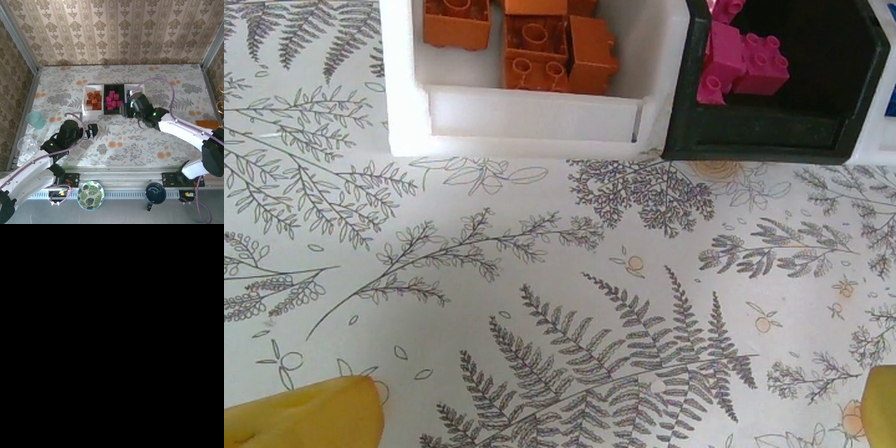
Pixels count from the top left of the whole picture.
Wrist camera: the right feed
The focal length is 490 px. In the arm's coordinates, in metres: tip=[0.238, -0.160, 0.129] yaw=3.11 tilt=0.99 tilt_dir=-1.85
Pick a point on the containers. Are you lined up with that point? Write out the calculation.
Containers: pixel (534, 120)
Where the gripper would land if lowered straight down: (518, 438)
Error right in the picture: about -0.011 m, after correcting for the viewing angle (in raw pixels, the point is right of the landing spot)
Error up in the picture: about 0.120 m
Picture right, in the arm's axes = (cos(yaw), sin(yaw)) = (cos(3.11), sin(3.11)) = (-1.000, 0.032)
Picture up, in the arm's axes = (-sin(yaw), cos(yaw)) = (-0.032, -1.000)
Move = error right * picture right + error up * picture up = -0.011 * (-1.000, 0.032) + 0.120 * (-0.032, -1.000) = (0.007, -0.120) m
New position = tip + move = (0.238, -0.160) + (0.007, -0.120) = (0.245, -0.280) m
Distance to move = sqrt(0.007^2 + (-0.120)^2) = 0.120 m
Lined up (within 0.02 m)? 0.120 >= 0.02, so no
